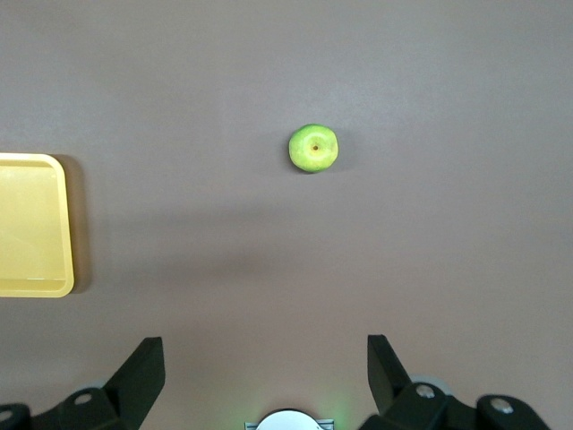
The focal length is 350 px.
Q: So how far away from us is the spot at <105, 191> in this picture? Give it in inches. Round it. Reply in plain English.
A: Along the camera's viewing axis, the spot at <105, 191> is 25 inches out.
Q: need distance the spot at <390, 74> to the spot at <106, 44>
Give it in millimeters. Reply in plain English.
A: The spot at <106, 44> lies at a distance from the spot at <390, 74> of about 486 millimeters.
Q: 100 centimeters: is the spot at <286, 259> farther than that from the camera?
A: No
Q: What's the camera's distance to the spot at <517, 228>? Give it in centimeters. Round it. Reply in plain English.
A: The spot at <517, 228> has a depth from the camera of 64 centimeters.
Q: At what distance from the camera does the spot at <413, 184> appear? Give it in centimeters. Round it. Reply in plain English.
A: From where the picture was taken, the spot at <413, 184> is about 63 centimeters away.
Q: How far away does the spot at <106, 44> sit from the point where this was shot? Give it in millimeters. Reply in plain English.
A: The distance from the camera to the spot at <106, 44> is 583 millimeters.
